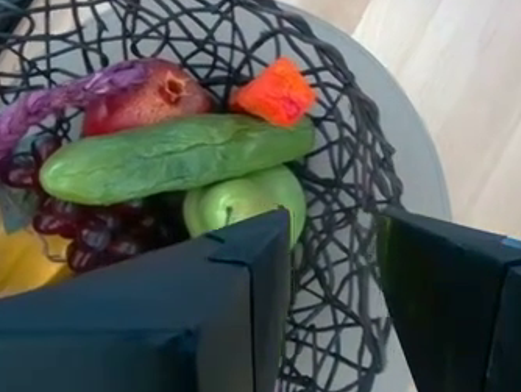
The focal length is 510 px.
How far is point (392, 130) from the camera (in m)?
0.376
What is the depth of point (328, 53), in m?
0.283
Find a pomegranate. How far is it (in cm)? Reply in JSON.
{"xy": [144, 96], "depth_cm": 29.9}
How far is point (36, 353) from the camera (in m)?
0.039
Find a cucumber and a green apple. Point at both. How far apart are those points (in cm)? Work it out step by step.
Cucumber: pixel (173, 156), depth ≈ 26.8 cm
Green apple: pixel (245, 199), depth ≈ 28.3 cm
Gap across the image ≈ 4.4 cm
Depth gap = 28.3 - 26.8 = 1.5 cm
Total distance = sqrt(gap across the image^2 + depth gap^2) = sqrt(4.4^2 + 1.5^2) = 4.6 cm
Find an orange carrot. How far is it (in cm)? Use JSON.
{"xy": [276, 94], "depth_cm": 26.2}
